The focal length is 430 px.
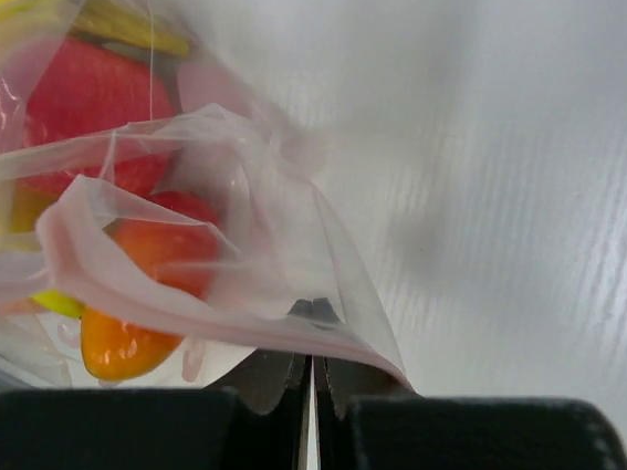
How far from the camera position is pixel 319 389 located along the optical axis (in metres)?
0.08

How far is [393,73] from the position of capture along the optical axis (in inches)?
7.32

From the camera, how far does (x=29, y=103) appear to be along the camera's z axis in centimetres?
18.7

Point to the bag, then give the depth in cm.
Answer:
(234, 189), 21.9 cm

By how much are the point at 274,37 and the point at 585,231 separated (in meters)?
0.16

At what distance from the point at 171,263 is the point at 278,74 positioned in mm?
101

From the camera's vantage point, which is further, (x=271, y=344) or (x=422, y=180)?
(x=422, y=180)

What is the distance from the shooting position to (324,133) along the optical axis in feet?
0.67

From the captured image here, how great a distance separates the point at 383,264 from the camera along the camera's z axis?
0.20m

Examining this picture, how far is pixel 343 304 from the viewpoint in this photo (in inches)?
8.08

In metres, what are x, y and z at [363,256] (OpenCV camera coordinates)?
(0.024, 0.010, 0.208)

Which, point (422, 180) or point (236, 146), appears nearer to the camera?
point (422, 180)

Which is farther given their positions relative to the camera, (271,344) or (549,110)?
(549,110)

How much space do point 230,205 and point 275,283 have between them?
4.6 centimetres

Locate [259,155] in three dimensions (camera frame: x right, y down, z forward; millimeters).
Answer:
(-27, -39, 215)

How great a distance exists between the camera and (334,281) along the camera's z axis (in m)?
0.21

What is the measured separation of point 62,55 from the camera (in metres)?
0.19

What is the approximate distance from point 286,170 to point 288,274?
5.1 cm
